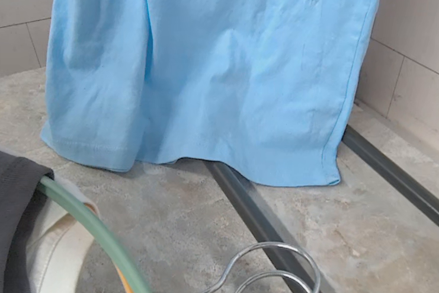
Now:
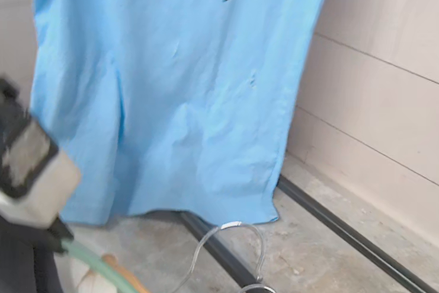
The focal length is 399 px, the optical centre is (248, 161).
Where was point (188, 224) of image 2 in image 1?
[220, 179]
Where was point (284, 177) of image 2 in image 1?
[353, 130]
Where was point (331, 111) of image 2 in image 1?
[424, 45]
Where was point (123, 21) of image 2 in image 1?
out of view
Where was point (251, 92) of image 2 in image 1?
[312, 12]
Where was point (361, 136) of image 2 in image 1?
out of view
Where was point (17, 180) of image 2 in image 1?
moved
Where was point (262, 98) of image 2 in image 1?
[326, 21]
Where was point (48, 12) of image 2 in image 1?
out of view
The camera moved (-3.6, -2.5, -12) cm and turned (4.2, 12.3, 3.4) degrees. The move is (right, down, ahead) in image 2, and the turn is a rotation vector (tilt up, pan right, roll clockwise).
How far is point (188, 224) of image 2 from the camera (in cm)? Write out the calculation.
Match in image 1: (220, 179)
Lens distortion: small, but non-square pixels can throw off triangulation
Depth by eye ≈ 55.1 cm
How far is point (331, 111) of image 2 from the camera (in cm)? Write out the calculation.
Match in image 1: (424, 45)
Lens distortion: small, but non-square pixels can throw off triangulation
Depth by eye ≈ 61.5 cm
